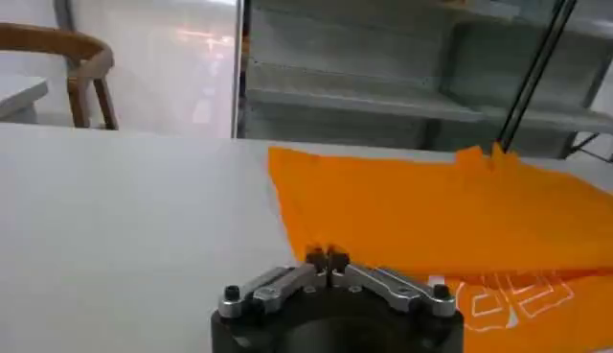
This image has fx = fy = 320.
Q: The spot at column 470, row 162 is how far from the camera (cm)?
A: 52.4 cm
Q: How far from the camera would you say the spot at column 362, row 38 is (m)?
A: 1.336 m
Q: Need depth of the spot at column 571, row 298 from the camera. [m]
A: 0.271 m
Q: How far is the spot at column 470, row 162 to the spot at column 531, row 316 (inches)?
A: 12.7 in
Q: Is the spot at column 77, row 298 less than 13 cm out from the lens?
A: no
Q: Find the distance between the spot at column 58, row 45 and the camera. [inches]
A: 46.7 in
